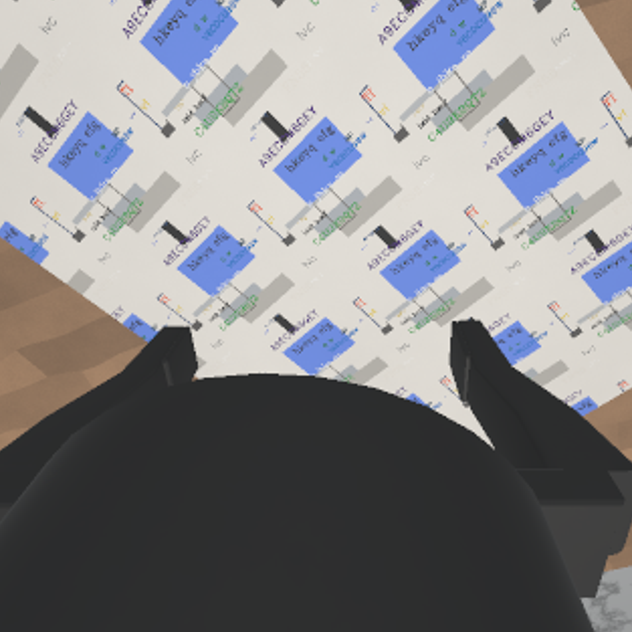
In this image, the depth of the point at x=112, y=237 is roughly one hundred eighty millimetres.
The camera sees the point at x=513, y=99 at a depth of one hundred forty millimetres.
The point at x=594, y=225 lies at a distance from the point at x=136, y=318 of about one hundred ninety-six millimetres.
The camera sees the point at x=515, y=336 at a depth of one hundred ninety-three millimetres.
The range from the camera to the point at x=324, y=330 is one hundred ninety-eight millimetres.
The vector from the point at x=112, y=237 to the point at x=552, y=134 has a length of one hundred seventy-three millimetres.
